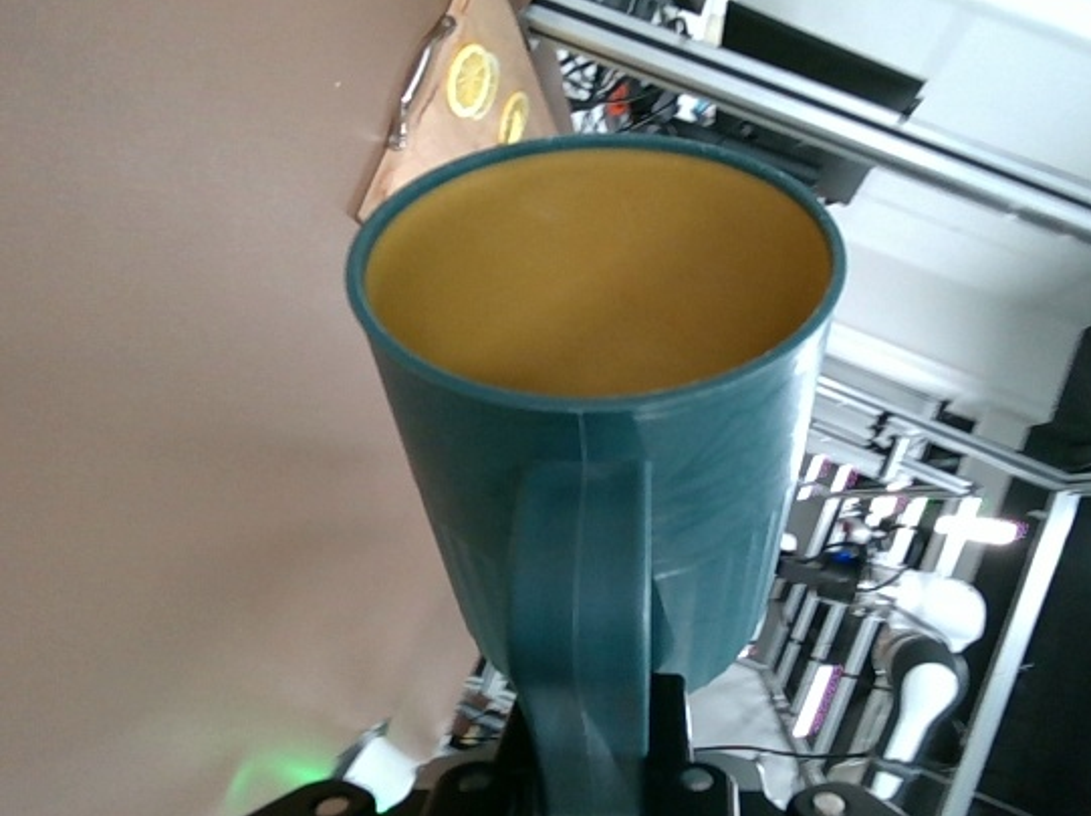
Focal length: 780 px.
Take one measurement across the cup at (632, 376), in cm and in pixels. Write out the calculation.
Real size ≈ 10.8 cm
Edge pixels: (548, 139), (733, 659)
Size in the image = √((733 - 548)² + (659 - 139)²) = 552 px
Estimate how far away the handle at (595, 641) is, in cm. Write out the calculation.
Real size ≈ 1.7 cm
Edge pixels: (509, 641), (648, 641)
Size in the image = 648 - 509 = 139 px
Depth = focal length · real size / size in the image = 780 · 1.7 / 139 = 9.5 cm
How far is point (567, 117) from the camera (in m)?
0.98
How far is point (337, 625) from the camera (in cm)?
91.4
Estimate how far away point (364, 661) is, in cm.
105.4
